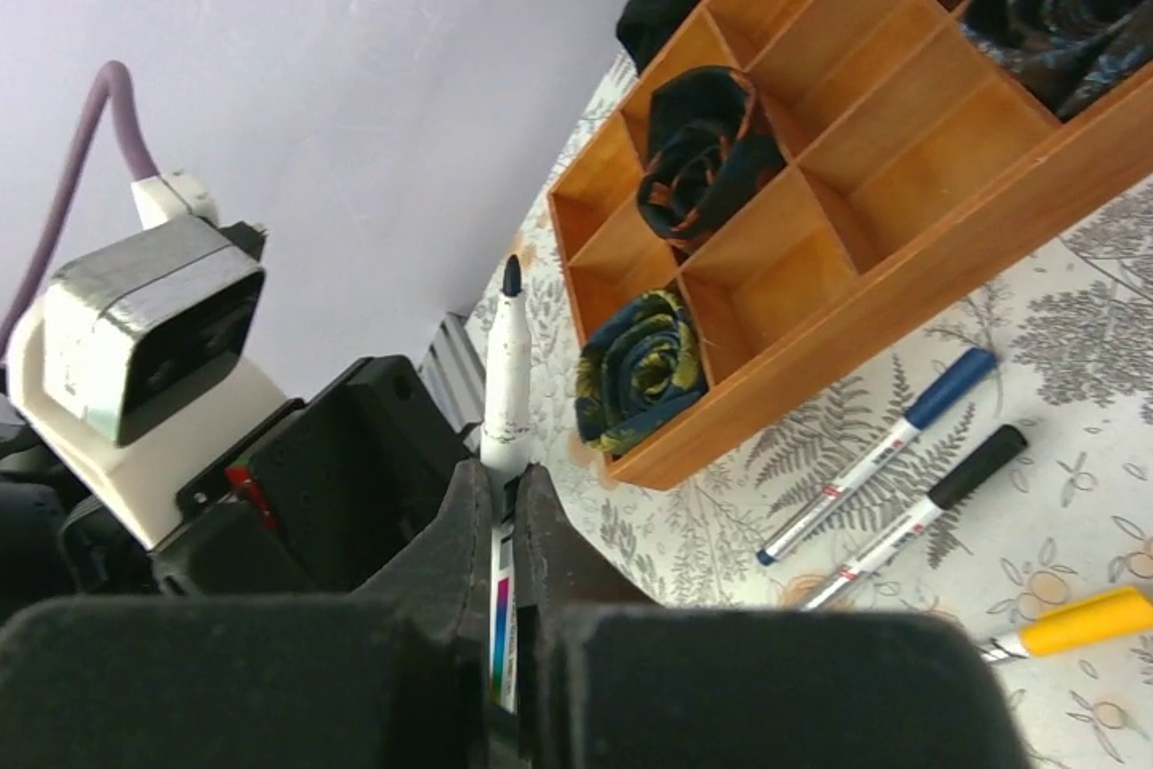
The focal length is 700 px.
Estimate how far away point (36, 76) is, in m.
0.540
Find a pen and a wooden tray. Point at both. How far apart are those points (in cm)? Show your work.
Pen: at (974, 361), depth ≈ 28.8 cm
Wooden tray: at (937, 177), depth ≈ 32.9 cm
Gap across the image ≈ 9.0 cm
Depth gap = 32.9 - 28.8 = 4.1 cm
Distance = sqrt(gap across the image^2 + depth gap^2) = sqrt(9.0^2 + 4.1^2) = 9.9 cm
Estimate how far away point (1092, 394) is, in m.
0.258
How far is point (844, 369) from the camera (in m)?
0.342
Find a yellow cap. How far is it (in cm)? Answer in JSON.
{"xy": [1112, 616], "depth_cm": 23.0}
